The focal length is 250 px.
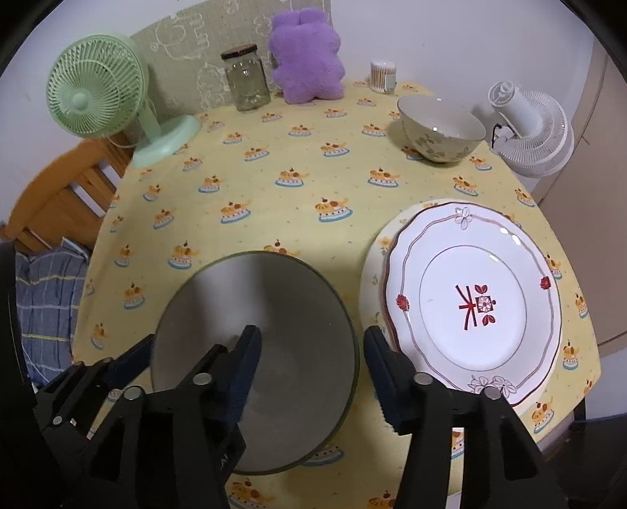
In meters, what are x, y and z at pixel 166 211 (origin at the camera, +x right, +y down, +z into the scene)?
(-0.207, -0.064, 0.299)

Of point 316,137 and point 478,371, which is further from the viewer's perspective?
point 316,137

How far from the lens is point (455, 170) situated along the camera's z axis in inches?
11.40

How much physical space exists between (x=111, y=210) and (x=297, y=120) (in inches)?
14.60

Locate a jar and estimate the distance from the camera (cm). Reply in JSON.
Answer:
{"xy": [246, 81], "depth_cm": 36.8}

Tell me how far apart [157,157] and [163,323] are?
1.284 feet

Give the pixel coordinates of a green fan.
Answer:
(97, 87)

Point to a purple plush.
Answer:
[307,57]

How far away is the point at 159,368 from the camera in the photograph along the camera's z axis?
0.389 feet

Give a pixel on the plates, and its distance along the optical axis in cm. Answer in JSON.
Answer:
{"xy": [472, 303], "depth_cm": 17.2}

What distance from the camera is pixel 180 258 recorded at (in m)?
0.254

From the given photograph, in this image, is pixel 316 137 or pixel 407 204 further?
pixel 316 137

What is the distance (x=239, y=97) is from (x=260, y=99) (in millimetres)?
43

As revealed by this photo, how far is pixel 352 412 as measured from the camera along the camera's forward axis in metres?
0.161

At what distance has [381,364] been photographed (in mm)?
85

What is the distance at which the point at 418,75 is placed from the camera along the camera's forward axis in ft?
1.524

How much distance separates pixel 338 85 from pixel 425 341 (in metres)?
0.460

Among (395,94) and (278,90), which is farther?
(278,90)

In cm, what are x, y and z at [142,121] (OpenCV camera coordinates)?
(-33.9, -27.4, 34.9)

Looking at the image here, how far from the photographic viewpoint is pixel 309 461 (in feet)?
0.466

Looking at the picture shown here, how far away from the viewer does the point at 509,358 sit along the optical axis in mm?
138
